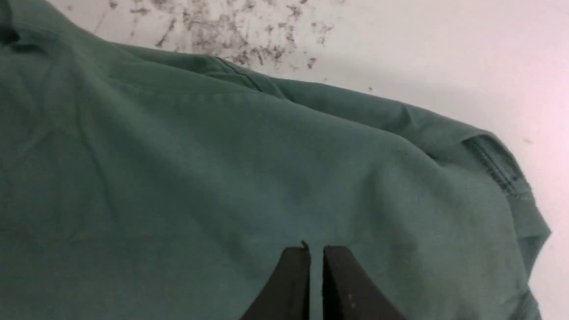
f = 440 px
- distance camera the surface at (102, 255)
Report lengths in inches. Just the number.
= 10.4
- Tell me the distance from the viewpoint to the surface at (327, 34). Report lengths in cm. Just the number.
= 25.4
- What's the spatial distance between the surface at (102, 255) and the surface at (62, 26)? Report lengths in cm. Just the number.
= 13.8
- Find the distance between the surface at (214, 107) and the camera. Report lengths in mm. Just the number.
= 268
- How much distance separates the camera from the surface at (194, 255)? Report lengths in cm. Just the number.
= 26.2
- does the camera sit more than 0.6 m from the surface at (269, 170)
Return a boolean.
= false
